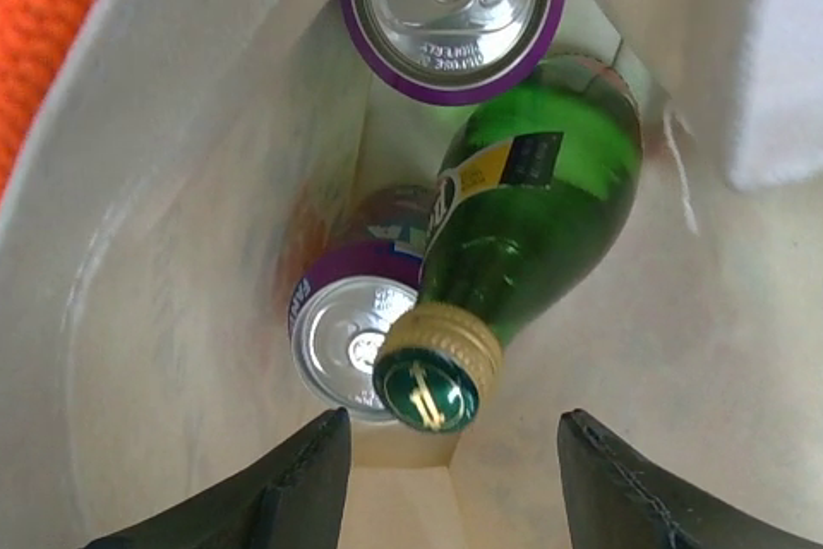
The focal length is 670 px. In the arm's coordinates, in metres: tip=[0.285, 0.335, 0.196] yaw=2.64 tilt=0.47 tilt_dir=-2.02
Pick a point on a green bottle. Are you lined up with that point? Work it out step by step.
Green bottle: at (537, 180)
Going straight down, the gripper lands at: (454, 416)
Error right in the image ≈ 0.022 m
Error up in the image ≈ 0.039 m
Image right, in the arm's axes = (cos(yaw), sin(yaw)) = (cos(2.64), sin(2.64)) = (-0.877, 0.481)
Image up, in the arm's axes = (-sin(yaw), cos(yaw)) = (-0.481, -0.877)
Move = error right × image right + error up × image up = 0.022 × (-0.877, 0.481) + 0.039 × (-0.481, -0.877) = (-0.038, -0.024) m
Goal = tip + move = (0.285, 0.335) + (-0.038, -0.024) = (0.247, 0.311) m
Length of the move = √((-0.038)² + (-0.024)²) = 0.045 m
Lined up (within 0.02 m)? 0.045 ≥ 0.02, so no
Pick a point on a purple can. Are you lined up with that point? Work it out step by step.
Purple can: at (453, 0)
Going straight down, the gripper lands at: (454, 416)
Error right in the image ≈ -0.002 m
Error up in the image ≈ 0.087 m
Image right, in the arm's axes = (cos(yaw), sin(yaw)) = (cos(2.64), sin(2.64)) = (-0.877, 0.481)
Image up, in the arm's axes = (-sin(yaw), cos(yaw)) = (-0.481, -0.877)
Move = error right × image right + error up × image up = -0.002 × (-0.877, 0.481) + 0.087 × (-0.481, -0.877) = (-0.040, -0.077) m
Goal = tip + move = (0.285, 0.335) + (-0.040, -0.077) = (0.245, 0.258) m
Length of the move = √((-0.040)² + (-0.077)²) = 0.087 m
Lined up (within 0.02 m)? 0.087 ≥ 0.02, so no
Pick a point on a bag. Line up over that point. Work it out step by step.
Bag: at (129, 410)
Going straight down, the gripper lands at: (454, 416)
Error right in the image ≈ -0.064 m
Error up in the image ≈ 0.009 m
Image right, in the arm's axes = (cos(yaw), sin(yaw)) = (cos(2.64), sin(2.64)) = (-0.877, 0.481)
Image up, in the arm's axes = (-sin(yaw), cos(yaw)) = (-0.481, -0.877)
Move = error right × image right + error up × image up = -0.064 × (-0.877, 0.481) + 0.009 × (-0.481, -0.877) = (0.052, -0.039) m
Goal = tip + move = (0.285, 0.335) + (0.052, -0.039) = (0.337, 0.296) m
Length of the move = √(0.052² + (-0.039)²) = 0.065 m
Lined up to begin with (within 0.02 m)? 0.065 ≥ 0.02, so no
